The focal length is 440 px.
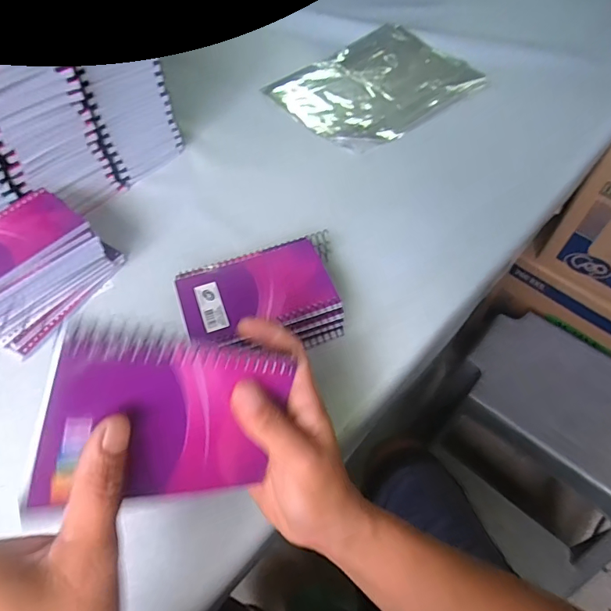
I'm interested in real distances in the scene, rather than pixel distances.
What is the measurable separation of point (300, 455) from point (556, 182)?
0.489 metres

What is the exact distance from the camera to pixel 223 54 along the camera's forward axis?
0.650m

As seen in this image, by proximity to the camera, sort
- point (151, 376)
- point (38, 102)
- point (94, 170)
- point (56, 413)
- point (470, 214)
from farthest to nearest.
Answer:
point (470, 214)
point (94, 170)
point (38, 102)
point (151, 376)
point (56, 413)

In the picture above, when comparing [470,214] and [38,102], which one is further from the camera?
[470,214]

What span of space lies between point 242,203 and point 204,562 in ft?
1.190

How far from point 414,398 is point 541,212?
53.9 cm

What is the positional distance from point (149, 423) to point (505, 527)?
907 millimetres

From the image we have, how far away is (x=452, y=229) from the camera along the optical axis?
54.3 centimetres

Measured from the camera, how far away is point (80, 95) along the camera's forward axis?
1.402ft

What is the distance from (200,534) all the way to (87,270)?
0.261 meters

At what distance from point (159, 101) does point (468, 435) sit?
1.003 meters

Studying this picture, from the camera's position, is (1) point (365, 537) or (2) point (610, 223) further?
(2) point (610, 223)

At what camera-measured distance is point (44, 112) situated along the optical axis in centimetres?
41.3

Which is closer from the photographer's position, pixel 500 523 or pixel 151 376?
pixel 151 376

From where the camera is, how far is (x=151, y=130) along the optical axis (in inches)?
20.45

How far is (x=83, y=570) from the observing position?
172mm

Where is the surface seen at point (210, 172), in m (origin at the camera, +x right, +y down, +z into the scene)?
(-0.116, -0.163, 0.539)

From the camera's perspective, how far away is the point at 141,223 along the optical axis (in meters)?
0.499

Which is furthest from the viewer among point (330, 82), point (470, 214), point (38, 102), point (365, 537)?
point (330, 82)

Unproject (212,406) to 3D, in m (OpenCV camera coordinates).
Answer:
(-0.050, 0.054, 0.236)

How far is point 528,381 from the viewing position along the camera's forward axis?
785 mm

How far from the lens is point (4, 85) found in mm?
374

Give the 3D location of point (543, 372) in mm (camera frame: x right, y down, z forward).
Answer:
(424, 119, 786)
